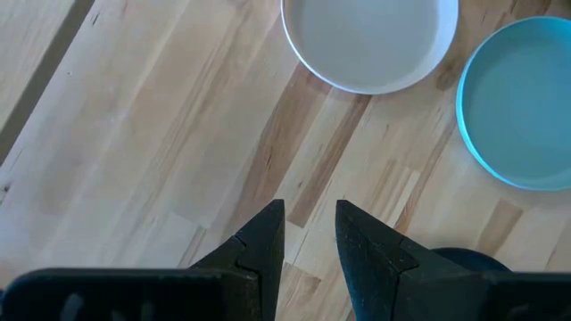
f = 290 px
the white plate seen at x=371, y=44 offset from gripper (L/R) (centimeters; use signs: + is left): -8
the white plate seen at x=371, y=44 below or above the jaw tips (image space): above
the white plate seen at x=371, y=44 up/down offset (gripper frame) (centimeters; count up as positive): 7
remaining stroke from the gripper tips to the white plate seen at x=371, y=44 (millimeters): 246
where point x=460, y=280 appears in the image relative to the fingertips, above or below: below
